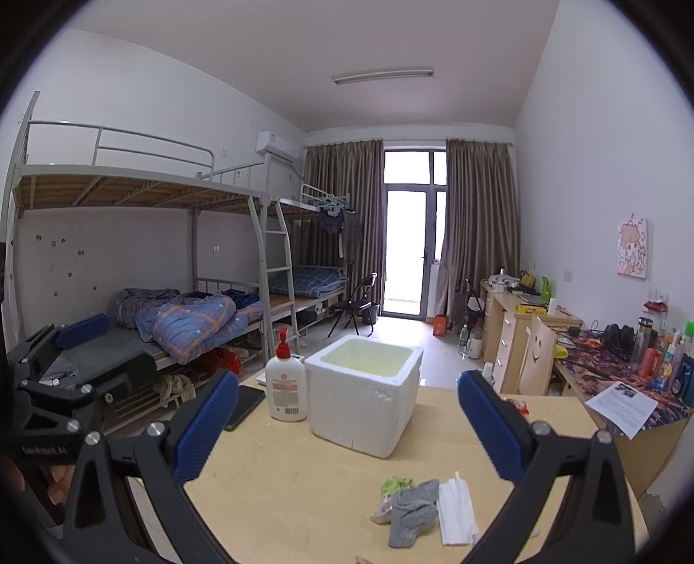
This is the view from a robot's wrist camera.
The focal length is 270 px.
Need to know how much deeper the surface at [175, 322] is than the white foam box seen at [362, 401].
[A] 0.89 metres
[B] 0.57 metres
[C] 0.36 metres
[A]

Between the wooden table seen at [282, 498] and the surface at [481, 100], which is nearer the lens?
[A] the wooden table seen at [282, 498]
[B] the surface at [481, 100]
[A]

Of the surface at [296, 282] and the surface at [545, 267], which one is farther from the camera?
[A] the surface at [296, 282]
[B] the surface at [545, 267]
[A]

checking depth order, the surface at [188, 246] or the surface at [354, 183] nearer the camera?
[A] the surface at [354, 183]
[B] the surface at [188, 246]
[B]

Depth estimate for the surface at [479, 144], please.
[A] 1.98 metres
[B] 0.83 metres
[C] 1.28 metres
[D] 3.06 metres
[D]

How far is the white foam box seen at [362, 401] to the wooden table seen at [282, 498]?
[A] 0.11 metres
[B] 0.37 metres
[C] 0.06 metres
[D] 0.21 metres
[D]

